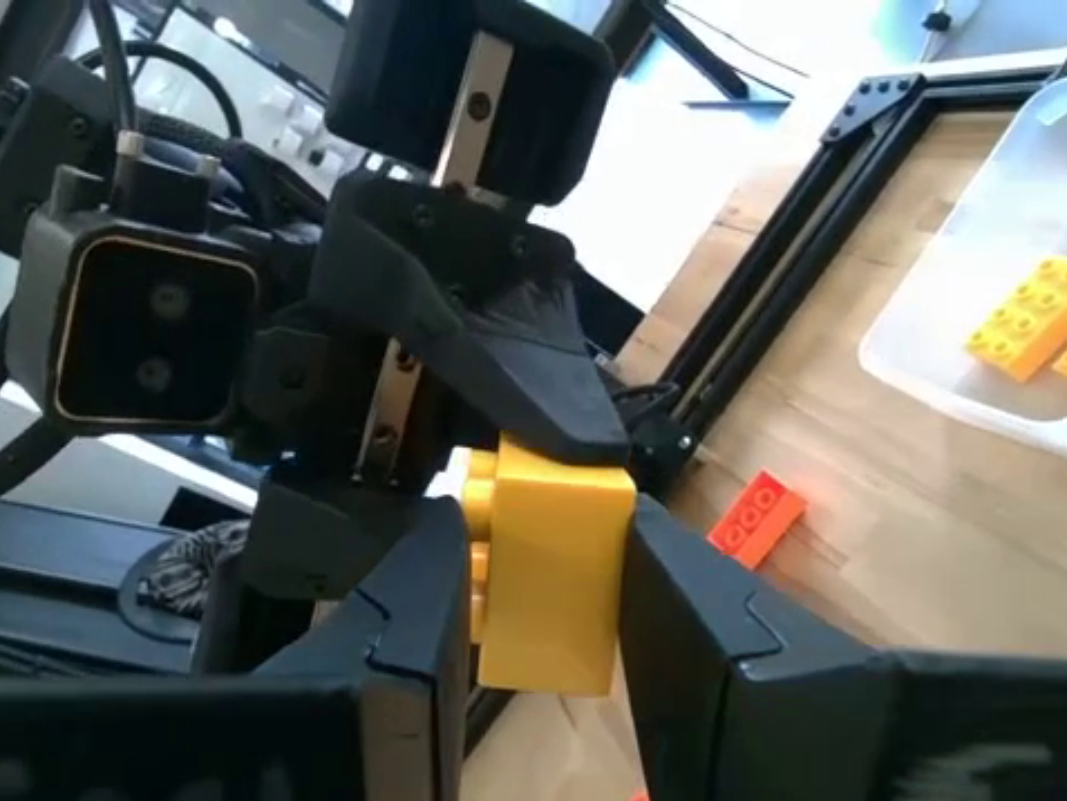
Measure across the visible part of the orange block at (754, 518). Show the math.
Real size: about 3.5 cm
Edges: (736, 503), (779, 539)
Size in pixels = sqrt((779 - 736)^2 + (539 - 503)^2) = 56 px
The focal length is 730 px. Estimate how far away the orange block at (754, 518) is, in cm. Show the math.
Distance = focal length * real size / size in pixels = 730 * 3.5 / 56 = 45.6 cm
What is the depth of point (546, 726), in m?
0.58
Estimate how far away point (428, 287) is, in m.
0.14
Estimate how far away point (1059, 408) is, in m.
0.38
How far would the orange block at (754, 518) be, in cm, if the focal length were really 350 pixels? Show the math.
Distance = focal length * real size / size in pixels = 350 * 3.5 / 56 = 21.9 cm
